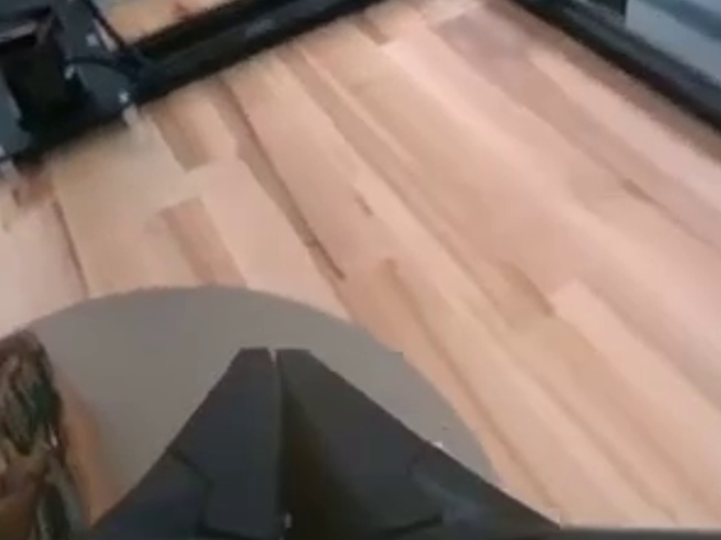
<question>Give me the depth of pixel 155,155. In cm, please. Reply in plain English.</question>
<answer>Along the camera's viewing axis, pixel 155,155 is 58.8cm out.</answer>
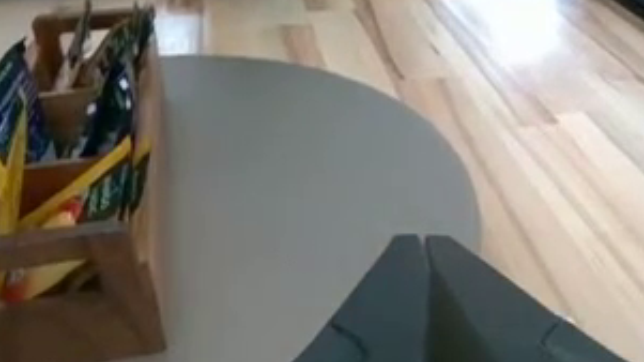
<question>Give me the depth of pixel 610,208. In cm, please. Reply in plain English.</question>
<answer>Along the camera's viewing axis, pixel 610,208 is 37.2cm out.</answer>
